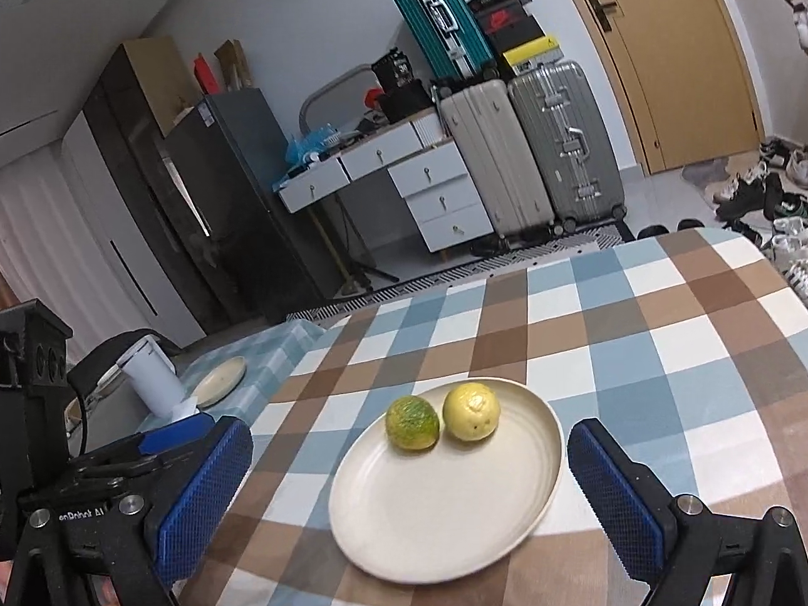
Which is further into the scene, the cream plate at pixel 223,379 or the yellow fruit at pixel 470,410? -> I think the cream plate.
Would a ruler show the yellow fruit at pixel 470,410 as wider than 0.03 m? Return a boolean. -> True
